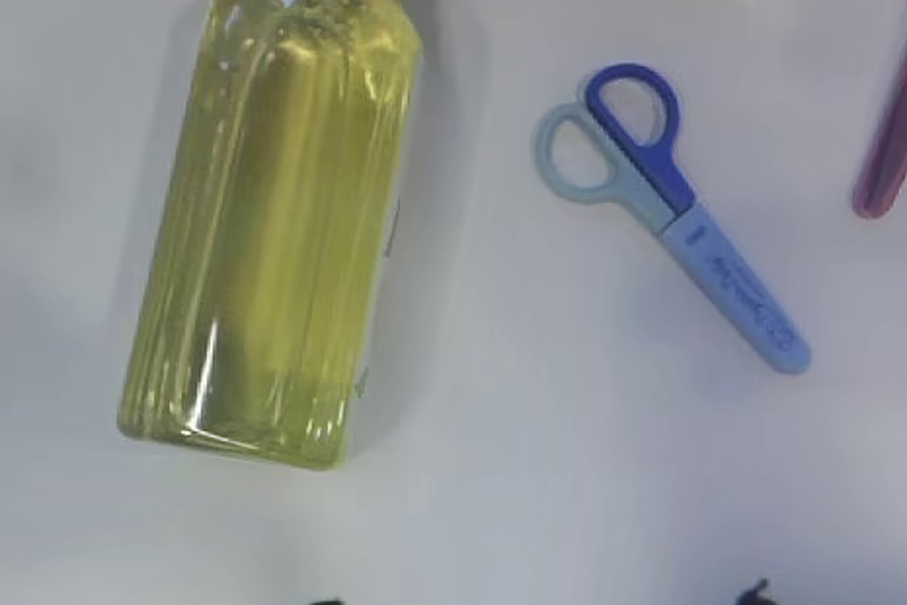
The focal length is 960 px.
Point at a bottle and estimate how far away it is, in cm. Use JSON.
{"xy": [281, 219], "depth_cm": 25.7}
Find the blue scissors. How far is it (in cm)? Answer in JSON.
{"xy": [671, 211], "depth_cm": 32.4}
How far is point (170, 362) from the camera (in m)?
0.249
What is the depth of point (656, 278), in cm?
32.7
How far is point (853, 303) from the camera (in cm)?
33.6
